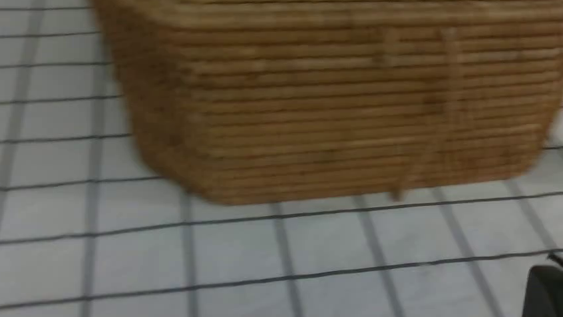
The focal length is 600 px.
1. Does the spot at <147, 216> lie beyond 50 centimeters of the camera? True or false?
False
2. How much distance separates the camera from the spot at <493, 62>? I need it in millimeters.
Around 293 millimeters
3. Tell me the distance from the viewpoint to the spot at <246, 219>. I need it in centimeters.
Around 32.2 centimeters
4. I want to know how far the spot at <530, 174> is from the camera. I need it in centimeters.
Around 35.8 centimeters
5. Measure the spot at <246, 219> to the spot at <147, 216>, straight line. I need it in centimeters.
Around 5.1 centimeters
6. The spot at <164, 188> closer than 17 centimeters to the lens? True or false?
False
